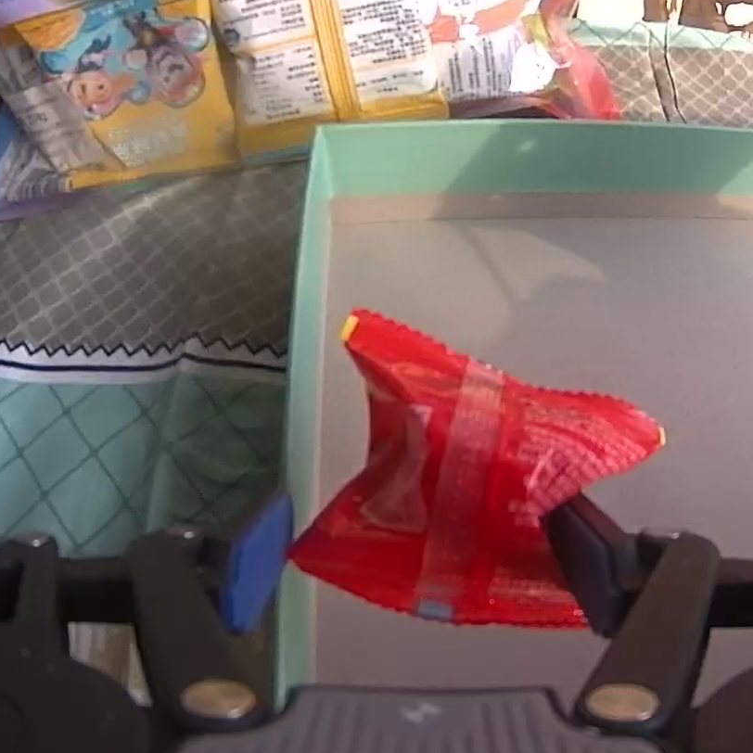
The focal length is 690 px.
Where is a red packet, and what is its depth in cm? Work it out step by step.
Pixel: (435, 531)
Edge pixels: (422, 616), (507, 374)
Apparent size = sqrt((507 - 422)^2 + (616 - 374)^2) = 256 px
Physical size ≈ 5.4 cm
Distance from the camera = focal length * physical size / apparent size = 690 * 5.4 / 256 = 14.6 cm
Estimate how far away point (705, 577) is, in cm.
8.6
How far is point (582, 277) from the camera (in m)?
0.29
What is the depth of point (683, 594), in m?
0.08
